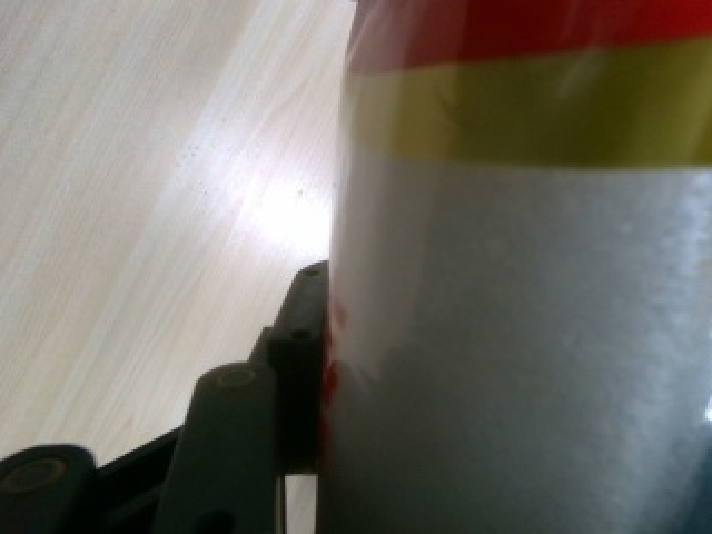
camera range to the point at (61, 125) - 17.2 centimetres
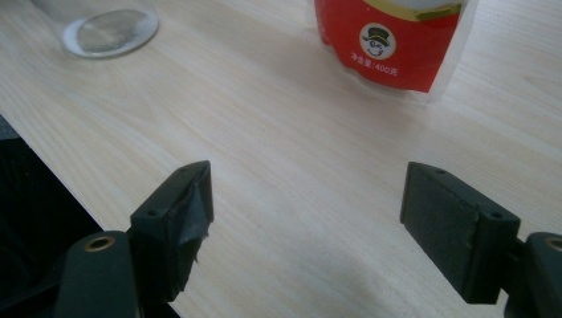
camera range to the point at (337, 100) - 19.0 centimetres
